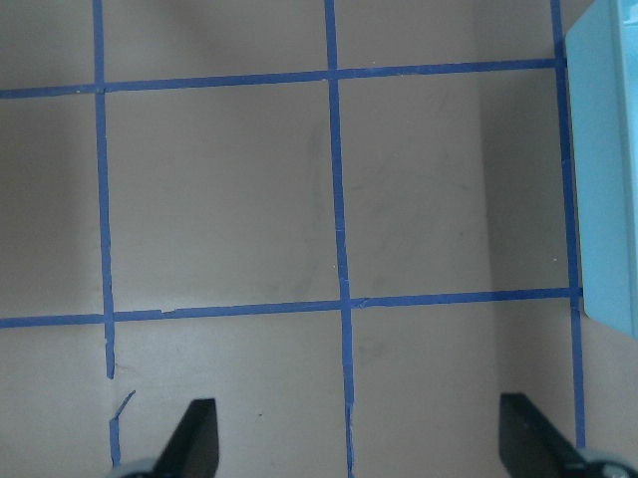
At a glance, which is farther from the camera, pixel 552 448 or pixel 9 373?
pixel 9 373

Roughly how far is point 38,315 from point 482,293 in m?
0.466

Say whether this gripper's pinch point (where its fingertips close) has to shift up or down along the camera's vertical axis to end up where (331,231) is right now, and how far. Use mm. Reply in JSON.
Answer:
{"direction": "up", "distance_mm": 66}

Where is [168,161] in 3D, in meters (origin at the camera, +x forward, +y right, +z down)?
(0.485, -0.159, -0.081)

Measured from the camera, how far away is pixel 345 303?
1.593ft

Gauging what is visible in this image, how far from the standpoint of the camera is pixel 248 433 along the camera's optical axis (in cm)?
48.5

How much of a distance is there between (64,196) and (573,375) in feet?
1.858

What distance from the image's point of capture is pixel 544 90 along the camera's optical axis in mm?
486

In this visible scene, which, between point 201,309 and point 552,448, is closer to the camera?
point 552,448

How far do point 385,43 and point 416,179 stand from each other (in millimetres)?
147

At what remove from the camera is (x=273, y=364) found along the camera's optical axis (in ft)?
1.592

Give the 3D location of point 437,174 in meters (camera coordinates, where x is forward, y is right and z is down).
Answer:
(0.486, 0.122, -0.067)

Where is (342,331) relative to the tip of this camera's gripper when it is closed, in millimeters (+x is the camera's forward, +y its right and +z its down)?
(325, 11, 39)

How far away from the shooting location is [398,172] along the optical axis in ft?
1.594

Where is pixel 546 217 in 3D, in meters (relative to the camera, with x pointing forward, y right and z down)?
(0.485, 0.236, -0.023)

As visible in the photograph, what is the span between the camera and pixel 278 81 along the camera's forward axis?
486 mm

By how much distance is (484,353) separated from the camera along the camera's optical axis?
485 mm

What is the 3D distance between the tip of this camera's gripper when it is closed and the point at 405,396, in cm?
35.1

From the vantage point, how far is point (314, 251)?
0.486m

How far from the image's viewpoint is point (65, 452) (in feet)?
1.589

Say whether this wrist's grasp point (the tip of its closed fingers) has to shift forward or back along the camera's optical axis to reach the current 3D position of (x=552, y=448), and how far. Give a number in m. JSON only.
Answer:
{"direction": "back", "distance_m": 0.048}

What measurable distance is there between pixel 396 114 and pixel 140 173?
27.5 cm

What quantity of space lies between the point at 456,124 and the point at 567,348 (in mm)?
262

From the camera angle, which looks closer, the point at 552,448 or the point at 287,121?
the point at 552,448
